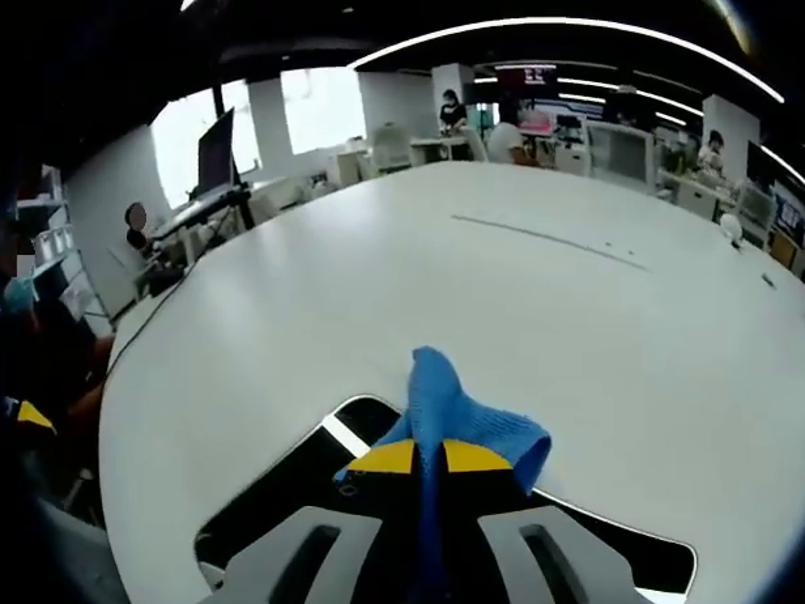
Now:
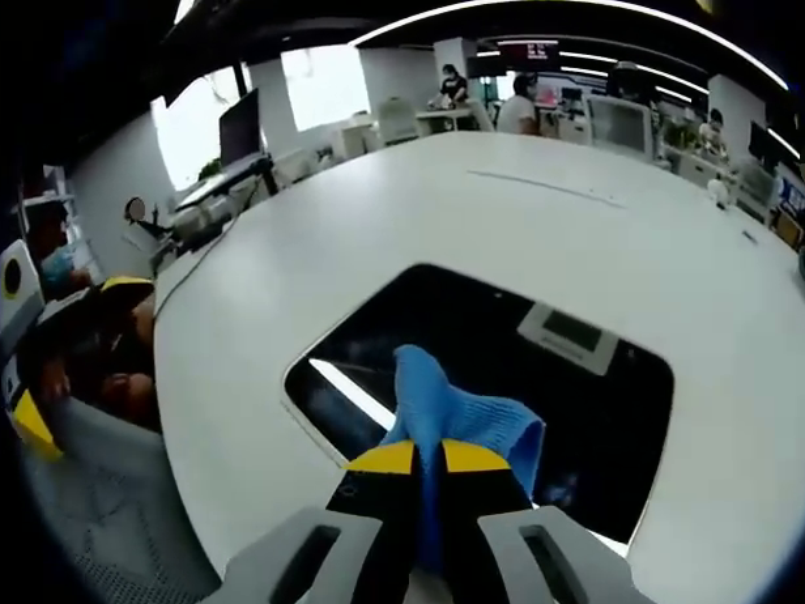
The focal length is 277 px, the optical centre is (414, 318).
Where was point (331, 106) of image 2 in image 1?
[327, 130]
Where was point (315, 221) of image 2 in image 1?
[263, 283]
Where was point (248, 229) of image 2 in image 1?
[203, 279]
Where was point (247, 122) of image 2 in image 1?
[222, 148]
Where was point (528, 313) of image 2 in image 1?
hidden
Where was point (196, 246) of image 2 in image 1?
[157, 290]
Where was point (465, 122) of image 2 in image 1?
[461, 150]
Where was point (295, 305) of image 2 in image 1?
[213, 423]
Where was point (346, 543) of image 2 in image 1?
on the gripper
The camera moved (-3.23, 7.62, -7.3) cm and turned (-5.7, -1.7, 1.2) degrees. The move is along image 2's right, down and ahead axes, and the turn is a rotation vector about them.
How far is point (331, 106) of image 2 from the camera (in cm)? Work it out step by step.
In image 1: (327, 130)
Lens distortion: too large to triangulate
Depth by eye ≈ 386.7 cm
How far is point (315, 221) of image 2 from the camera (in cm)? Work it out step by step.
In image 1: (263, 283)
Lens distortion: too large to triangulate
Depth by eye ≈ 38.4 cm
